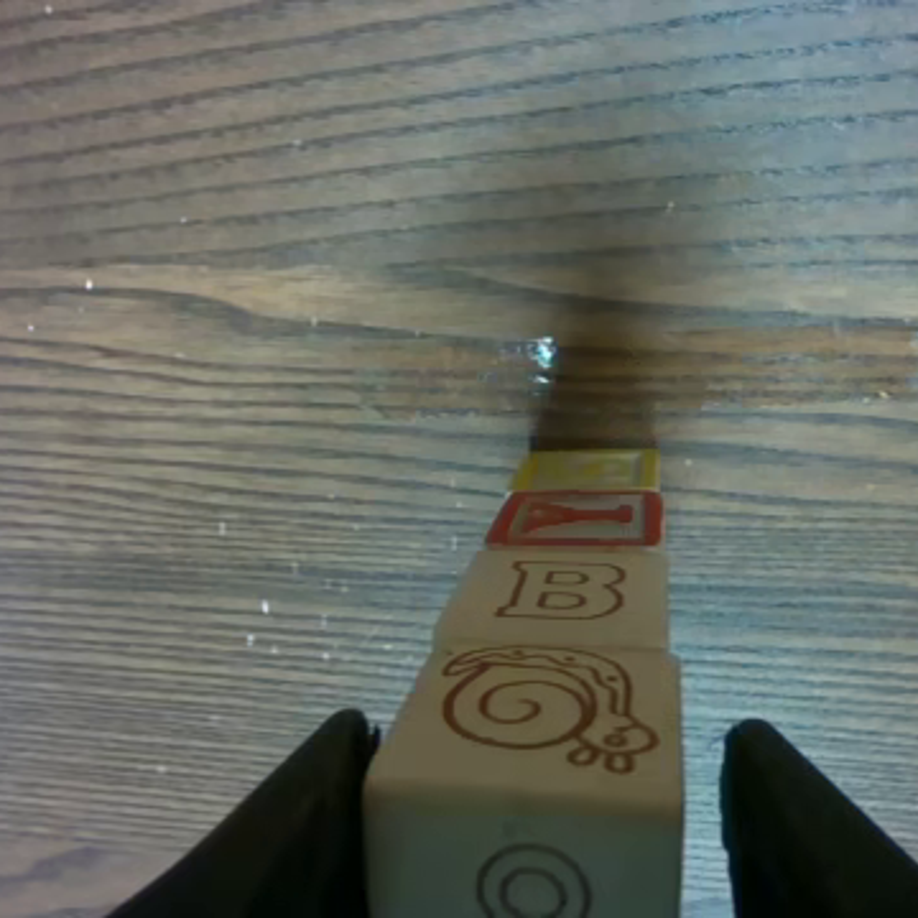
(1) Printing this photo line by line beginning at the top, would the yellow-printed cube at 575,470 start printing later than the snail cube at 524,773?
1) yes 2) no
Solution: 2
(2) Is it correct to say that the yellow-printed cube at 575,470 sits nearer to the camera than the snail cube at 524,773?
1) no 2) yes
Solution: 1
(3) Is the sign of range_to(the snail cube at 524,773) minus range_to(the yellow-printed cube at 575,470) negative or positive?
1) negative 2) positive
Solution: 1
